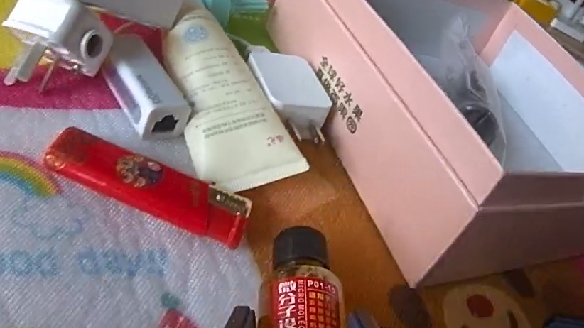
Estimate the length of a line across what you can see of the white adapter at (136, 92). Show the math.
Physical size ~ 2.5 cm
Edges: (119, 103), (167, 73)
Apparent size = sqrt((167 - 119)**2 + (103 - 73)**2) = 57 px
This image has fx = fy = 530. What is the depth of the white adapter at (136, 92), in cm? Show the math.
Distance = focal length * physical size / apparent size = 530 * 2.5 / 57 = 23.2 cm
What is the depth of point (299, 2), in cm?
29.5
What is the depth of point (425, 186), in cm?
21.1
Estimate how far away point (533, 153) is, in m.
0.356
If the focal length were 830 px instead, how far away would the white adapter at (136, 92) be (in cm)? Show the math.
Distance = focal length * physical size / apparent size = 830 * 2.5 / 57 = 36.4 cm
